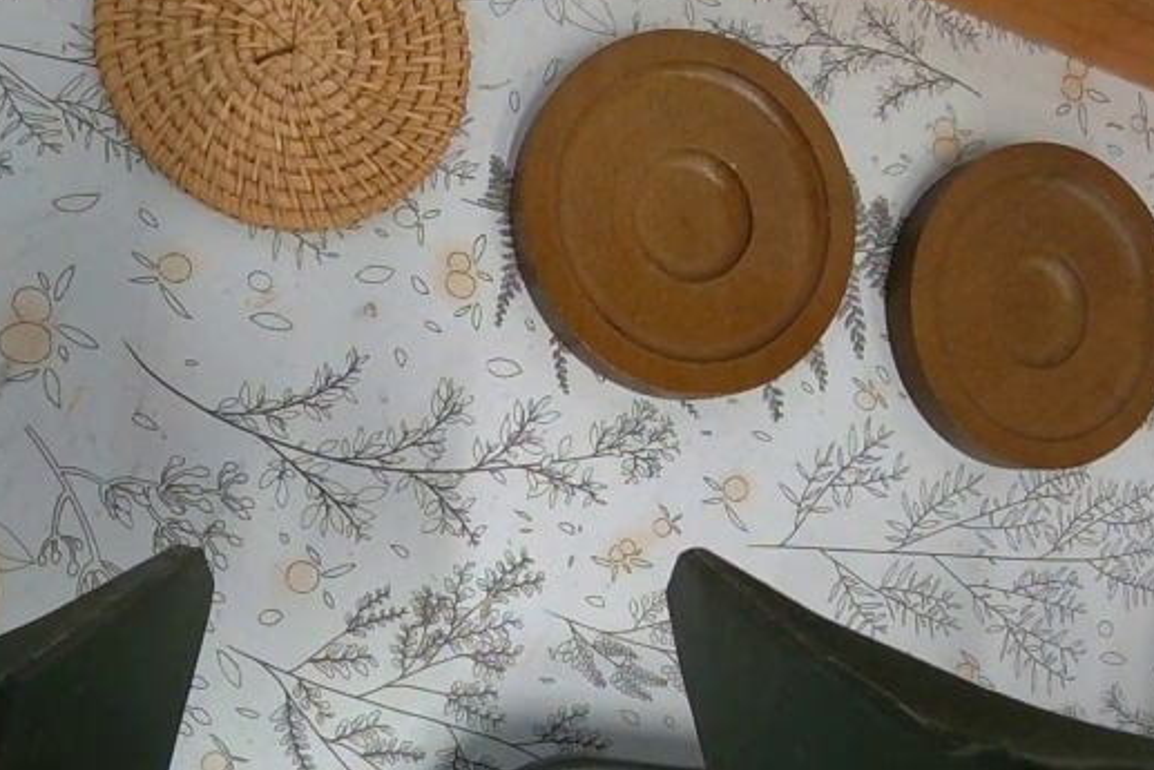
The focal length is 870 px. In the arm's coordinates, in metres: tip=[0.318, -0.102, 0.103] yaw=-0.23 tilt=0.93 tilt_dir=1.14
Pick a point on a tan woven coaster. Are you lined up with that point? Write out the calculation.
Tan woven coaster: at (282, 52)
Going straight down, the gripper lands at: (356, 537)
Offset right in the image ≈ -0.022 m
Offset up in the image ≈ 0.130 m
Image right, in the arm's axes = (cos(yaw), sin(yaw)) = (cos(-0.23), sin(-0.23)) = (0.974, -0.228)
Image up, in the arm's axes = (-sin(yaw), cos(yaw)) = (0.228, 0.974)
Move = offset right × image right + offset up × image up = -0.022 × (0.974, -0.228) + 0.130 × (0.228, 0.974) = (0.008, 0.132) m
Target = tip + move = (0.318, -0.102) + (0.008, 0.132) = (0.326, 0.030) m
Length of the move = √(0.008² + 0.132²) = 0.132 m
Lined up (within 0.02 m)? 0.132 ≥ 0.02, so no
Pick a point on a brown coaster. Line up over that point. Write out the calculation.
Brown coaster: at (684, 204)
Going straight down, the gripper lands at: (356, 537)
Offset right in the image ≈ 0.096 m
Offset up in the image ≈ 0.098 m
Image right, in the arm's axes = (cos(yaw), sin(yaw)) = (cos(-0.23), sin(-0.23)) = (0.974, -0.228)
Image up, in the arm's axes = (-sin(yaw), cos(yaw)) = (0.228, 0.974)
Move = offset right × image right + offset up × image up = 0.096 × (0.974, -0.228) + 0.098 × (0.228, 0.974) = (0.116, 0.074) m
Target = tip + move = (0.318, -0.102) + (0.116, 0.074) = (0.434, -0.028) m
Length of the move = √(0.116² + 0.074²) = 0.138 m
Lined up already (within 0.02 m)? 0.138 ≥ 0.02, so no
